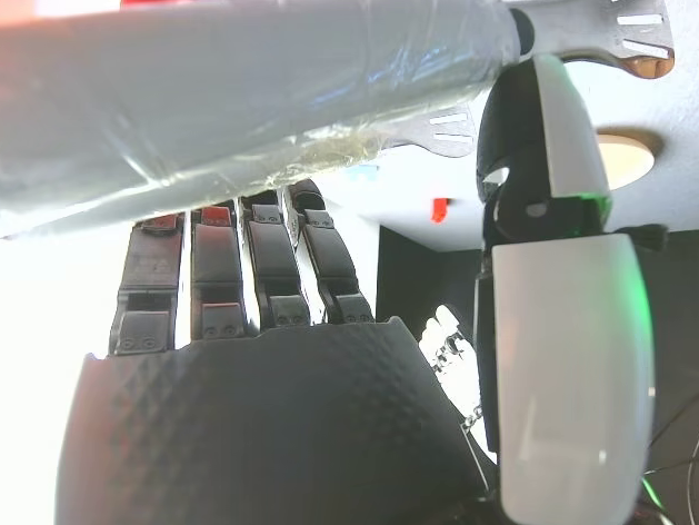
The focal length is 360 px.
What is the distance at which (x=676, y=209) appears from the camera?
42.8 cm

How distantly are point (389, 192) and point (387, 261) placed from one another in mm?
199

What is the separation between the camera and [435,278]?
2.391 ft

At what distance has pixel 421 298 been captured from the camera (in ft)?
2.296

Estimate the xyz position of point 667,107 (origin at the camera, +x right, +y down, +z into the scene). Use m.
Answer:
(0.213, -0.105, 0.228)

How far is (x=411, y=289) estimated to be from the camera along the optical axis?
66.9 cm

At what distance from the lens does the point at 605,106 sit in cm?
23.3

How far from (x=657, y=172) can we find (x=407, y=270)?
1.273ft

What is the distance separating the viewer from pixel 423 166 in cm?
33.7

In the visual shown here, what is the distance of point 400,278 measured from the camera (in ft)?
2.082

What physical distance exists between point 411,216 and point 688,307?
45.6 centimetres

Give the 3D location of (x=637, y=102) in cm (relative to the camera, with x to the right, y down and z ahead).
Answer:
(19.0, -10.6, 22.6)

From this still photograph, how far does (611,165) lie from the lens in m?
0.309

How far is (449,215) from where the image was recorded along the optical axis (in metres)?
0.481

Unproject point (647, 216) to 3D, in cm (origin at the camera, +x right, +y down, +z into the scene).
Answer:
(40.3, -6.3, 46.1)
